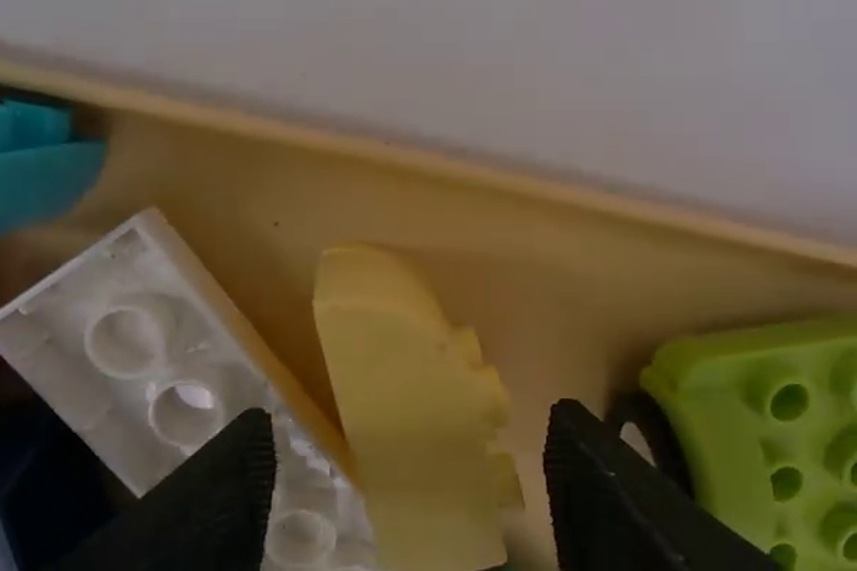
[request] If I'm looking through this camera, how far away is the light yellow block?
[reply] Roughly 87mm
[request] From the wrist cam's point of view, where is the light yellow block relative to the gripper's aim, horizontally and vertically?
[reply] 1mm right, then 10mm up
